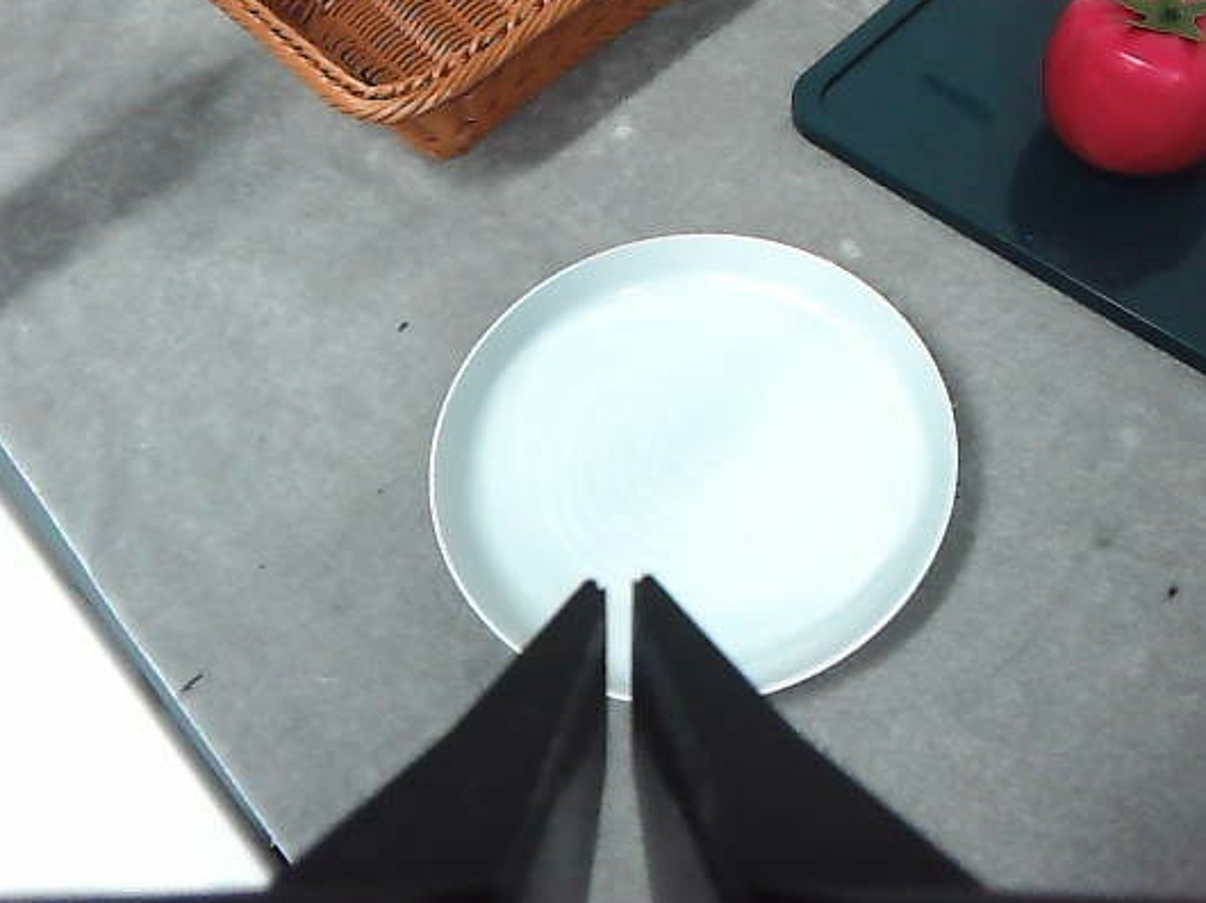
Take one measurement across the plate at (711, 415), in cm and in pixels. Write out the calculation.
Actual size ≈ 18.3 cm
Edge pixels: (432, 476), (957, 452)
Size in pixels = √((957 − 432)² + (476 − 452)²) = 526 px
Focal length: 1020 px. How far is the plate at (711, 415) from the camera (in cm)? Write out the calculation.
Distance = focal length × actual size / size in pixels = 1020 × 18.3 / 526 = 35.5 cm
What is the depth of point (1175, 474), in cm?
34.6
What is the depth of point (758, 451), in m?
0.371
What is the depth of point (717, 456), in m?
0.373
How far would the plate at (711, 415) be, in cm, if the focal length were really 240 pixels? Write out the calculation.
Distance = focal length × actual size / size in pixels = 240 × 18.3 / 526 = 8.3 cm
